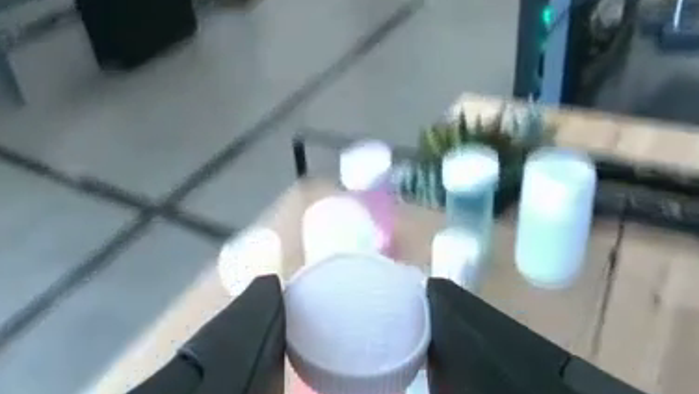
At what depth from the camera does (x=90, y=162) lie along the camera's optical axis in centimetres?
241.3

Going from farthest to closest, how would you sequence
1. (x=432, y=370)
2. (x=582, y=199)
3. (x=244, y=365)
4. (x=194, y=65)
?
1. (x=194, y=65)
2. (x=582, y=199)
3. (x=432, y=370)
4. (x=244, y=365)

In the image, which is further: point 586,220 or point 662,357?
point 662,357

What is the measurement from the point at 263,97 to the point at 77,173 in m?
0.874

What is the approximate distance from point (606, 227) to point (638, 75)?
1928 mm

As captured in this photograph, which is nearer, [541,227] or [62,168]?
[541,227]

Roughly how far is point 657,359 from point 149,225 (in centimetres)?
184.7

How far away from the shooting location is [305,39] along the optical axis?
126.91 inches

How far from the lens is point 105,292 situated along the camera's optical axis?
1.788 m

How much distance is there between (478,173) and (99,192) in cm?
218.3

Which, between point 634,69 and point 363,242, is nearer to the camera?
point 363,242

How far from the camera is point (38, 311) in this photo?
174.7 centimetres

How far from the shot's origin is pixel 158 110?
272.7 centimetres

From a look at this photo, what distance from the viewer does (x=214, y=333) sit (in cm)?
8.0

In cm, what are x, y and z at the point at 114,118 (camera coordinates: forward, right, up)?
(270.1, -108.4, 36.3)

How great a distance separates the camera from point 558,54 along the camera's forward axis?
5.416 ft

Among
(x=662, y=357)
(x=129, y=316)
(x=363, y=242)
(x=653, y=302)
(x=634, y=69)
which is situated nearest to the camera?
(x=363, y=242)

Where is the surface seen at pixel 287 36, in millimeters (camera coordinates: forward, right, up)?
(3272, -345, 874)

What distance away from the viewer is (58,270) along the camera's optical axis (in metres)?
1.890

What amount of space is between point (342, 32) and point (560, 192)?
10.103 ft

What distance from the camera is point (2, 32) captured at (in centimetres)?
299.6

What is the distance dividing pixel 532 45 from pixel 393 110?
0.630m

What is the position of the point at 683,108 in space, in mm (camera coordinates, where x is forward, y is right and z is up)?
(2098, 1119, 297)
